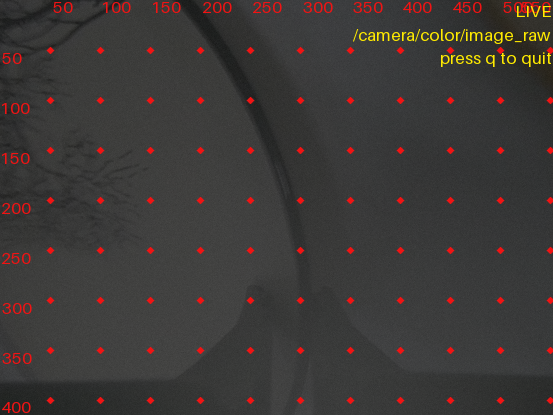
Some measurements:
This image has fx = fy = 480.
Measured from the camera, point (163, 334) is 19.9 centimeters away.
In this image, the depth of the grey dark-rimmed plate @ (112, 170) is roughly 18.9 centimeters.
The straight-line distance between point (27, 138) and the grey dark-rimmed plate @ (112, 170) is 5.5 centimeters.
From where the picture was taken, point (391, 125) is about 12.5 centimeters away.
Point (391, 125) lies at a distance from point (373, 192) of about 1.9 centimeters.
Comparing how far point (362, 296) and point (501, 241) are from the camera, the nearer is point (501, 241).
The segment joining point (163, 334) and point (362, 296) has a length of 9.5 centimeters.
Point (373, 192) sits 13.3 centimeters from the camera.
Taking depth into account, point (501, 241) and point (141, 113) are 12.5 centimeters apart.
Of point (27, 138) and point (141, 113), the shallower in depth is point (141, 113).
